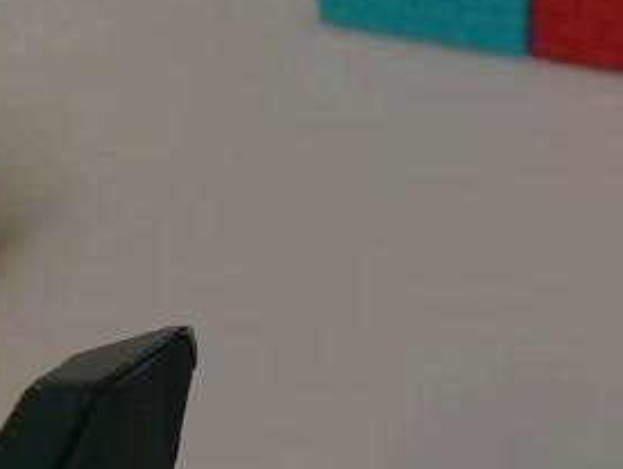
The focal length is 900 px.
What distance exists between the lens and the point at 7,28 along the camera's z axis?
1.124 feet

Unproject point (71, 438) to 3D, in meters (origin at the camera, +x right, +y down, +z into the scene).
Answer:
(-0.019, 0.016, 0.070)

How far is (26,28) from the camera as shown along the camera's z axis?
341 millimetres

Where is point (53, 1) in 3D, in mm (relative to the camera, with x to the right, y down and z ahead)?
(-95, -86, 349)

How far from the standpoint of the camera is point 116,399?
7.8 centimetres

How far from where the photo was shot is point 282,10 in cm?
32.2

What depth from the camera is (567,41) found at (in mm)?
272

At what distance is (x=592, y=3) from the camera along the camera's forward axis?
0.259m

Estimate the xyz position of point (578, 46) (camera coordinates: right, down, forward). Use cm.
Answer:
(8.1, -5.7, 27.1)

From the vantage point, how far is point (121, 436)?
0.078 m

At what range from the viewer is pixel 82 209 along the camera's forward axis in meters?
0.275

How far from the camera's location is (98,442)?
7.3cm
